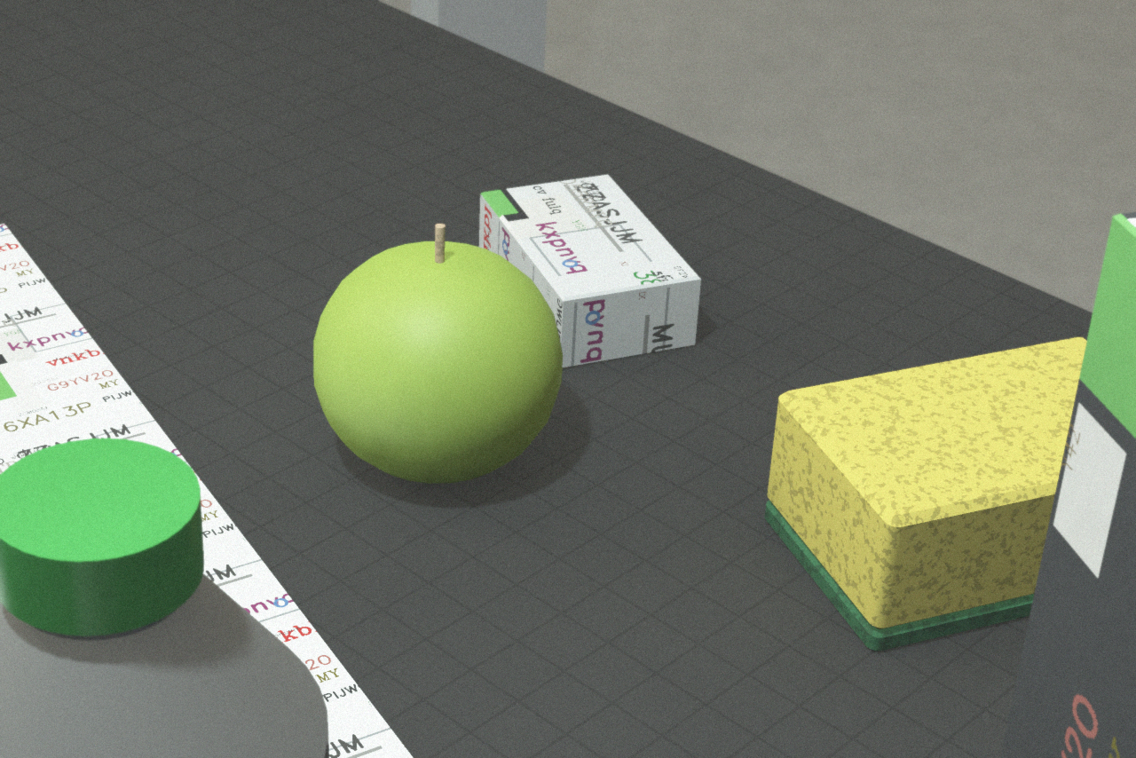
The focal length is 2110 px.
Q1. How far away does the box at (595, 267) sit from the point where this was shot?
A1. Depth: 24 in.

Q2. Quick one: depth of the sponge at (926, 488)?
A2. Approximately 20 in.

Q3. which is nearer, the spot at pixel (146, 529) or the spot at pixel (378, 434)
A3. The spot at pixel (146, 529) is nearer the lens.

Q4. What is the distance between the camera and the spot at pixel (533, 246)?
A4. About 24 in from the camera.

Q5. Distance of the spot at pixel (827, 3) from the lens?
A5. I'd estimate 115 in.

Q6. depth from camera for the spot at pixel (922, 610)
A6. 20 in or so.

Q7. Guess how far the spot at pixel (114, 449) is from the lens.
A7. Close to 12 in.

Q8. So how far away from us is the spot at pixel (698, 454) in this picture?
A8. Estimated at 23 in.

